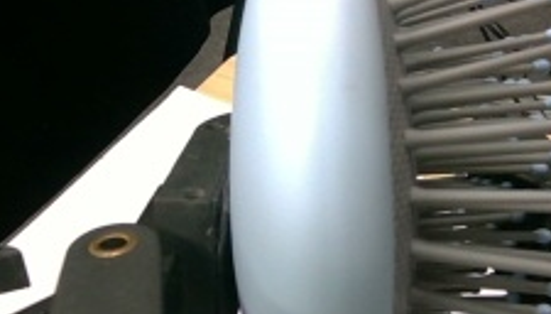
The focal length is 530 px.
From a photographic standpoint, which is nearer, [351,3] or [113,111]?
[351,3]

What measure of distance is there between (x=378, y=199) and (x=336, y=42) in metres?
0.02

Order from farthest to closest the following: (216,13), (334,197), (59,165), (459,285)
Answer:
(216,13), (59,165), (459,285), (334,197)

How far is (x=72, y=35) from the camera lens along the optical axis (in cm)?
117.4

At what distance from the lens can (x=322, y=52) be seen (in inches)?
2.51

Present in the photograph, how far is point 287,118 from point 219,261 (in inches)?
1.02

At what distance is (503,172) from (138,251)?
0.183 ft

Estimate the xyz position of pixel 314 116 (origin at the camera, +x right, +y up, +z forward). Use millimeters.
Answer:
(5, 5, 62)

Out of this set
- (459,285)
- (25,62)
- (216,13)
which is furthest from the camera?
(216,13)

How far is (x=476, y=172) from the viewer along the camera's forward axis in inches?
3.27

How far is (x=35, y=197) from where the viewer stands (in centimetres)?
124.7

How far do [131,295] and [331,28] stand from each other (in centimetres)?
4.0

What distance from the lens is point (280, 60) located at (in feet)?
0.21

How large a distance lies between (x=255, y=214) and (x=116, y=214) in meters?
0.48

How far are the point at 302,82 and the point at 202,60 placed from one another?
1.67m

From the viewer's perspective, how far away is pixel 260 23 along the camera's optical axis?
0.07m

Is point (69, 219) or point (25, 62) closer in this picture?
point (69, 219)

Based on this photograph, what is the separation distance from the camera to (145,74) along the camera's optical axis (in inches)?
57.00

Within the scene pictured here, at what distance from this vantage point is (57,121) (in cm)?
122.2

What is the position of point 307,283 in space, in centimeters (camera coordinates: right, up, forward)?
(0.4, -1.4, 6.3)

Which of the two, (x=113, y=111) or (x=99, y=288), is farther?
(x=113, y=111)

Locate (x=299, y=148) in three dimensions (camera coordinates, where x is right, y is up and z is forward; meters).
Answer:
(0.003, 0.001, 0.062)

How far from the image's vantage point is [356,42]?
0.213 ft
